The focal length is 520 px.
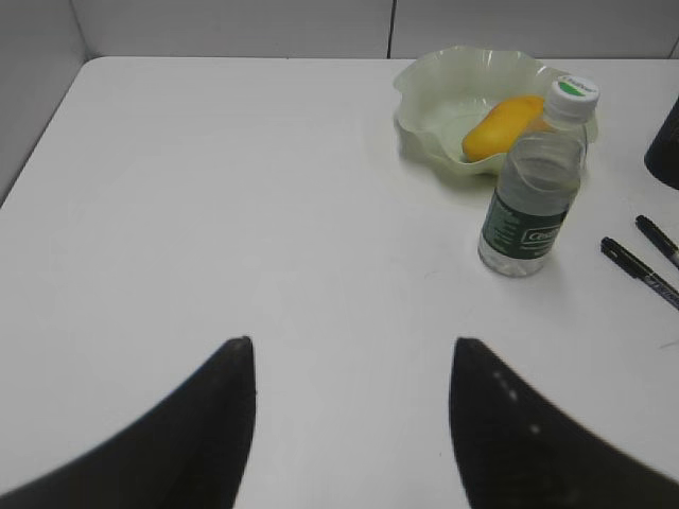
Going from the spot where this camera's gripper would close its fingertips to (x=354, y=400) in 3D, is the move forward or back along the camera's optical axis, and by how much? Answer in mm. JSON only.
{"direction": "forward", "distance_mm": 249}

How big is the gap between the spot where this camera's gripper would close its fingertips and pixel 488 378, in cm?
3.5

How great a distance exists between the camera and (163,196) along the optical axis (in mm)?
505

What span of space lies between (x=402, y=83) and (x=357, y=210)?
164mm

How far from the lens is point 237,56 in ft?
2.264

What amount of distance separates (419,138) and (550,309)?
207 millimetres

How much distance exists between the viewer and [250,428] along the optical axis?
116 mm

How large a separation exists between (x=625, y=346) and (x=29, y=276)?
1.577ft

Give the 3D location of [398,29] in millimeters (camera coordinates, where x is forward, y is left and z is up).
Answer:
(675, -76, 266)

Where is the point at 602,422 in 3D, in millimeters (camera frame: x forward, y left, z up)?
(364, -182, -129)

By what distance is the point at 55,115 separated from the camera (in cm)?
58.9

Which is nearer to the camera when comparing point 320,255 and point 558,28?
point 320,255

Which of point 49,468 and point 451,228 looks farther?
point 451,228

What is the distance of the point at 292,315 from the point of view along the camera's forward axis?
0.416 meters

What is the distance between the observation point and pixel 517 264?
43.7cm

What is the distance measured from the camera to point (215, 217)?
1.597 feet

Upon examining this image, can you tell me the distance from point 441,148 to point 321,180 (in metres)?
0.122

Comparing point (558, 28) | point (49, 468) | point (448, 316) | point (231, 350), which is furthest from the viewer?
point (558, 28)

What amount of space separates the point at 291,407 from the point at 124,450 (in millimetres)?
303

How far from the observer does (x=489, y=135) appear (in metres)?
0.514

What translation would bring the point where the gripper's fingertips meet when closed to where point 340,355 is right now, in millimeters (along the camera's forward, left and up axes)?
(272, 2, -55)

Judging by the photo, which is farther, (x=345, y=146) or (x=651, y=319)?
(x=345, y=146)

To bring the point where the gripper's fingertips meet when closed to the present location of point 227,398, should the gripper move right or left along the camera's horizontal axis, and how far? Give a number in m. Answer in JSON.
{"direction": "left", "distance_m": 0.023}

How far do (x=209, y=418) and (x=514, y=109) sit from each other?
0.509 m

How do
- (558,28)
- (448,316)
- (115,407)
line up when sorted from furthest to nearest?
(558,28)
(448,316)
(115,407)

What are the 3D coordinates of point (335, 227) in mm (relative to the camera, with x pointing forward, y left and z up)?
(483, 3, 8)

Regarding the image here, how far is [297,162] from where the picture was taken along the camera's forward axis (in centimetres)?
54.6
